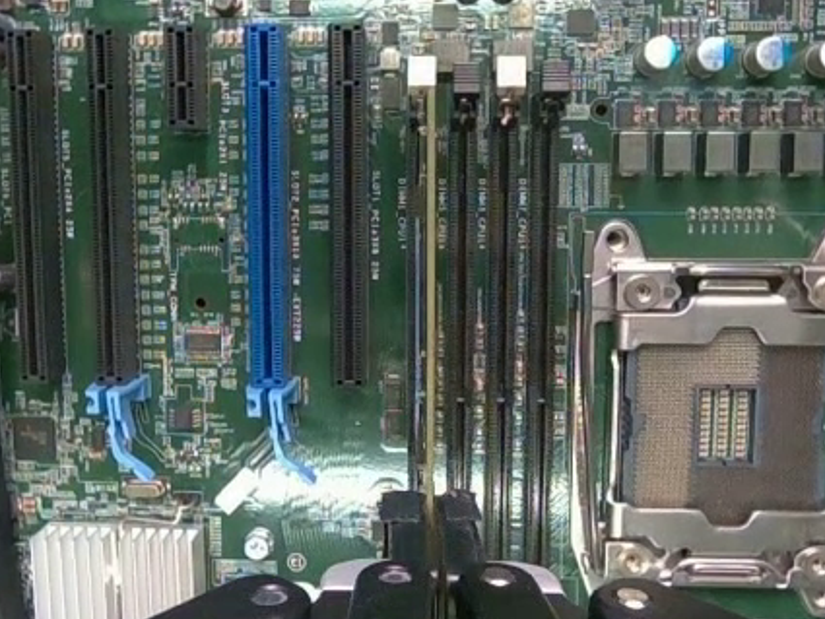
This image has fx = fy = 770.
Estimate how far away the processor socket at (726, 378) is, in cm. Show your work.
Actual size ≈ 8.3 cm
Edge pixels: (720, 585), (730, 261)
Size in the image = √((730 - 720)² + (585 - 261)²) = 324 px
Distance = focal length · actual size / size in the image = 770 · 8.3 / 324 = 19.7 cm
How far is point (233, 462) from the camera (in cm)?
20.4
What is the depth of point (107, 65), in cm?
19.3
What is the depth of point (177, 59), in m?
0.190
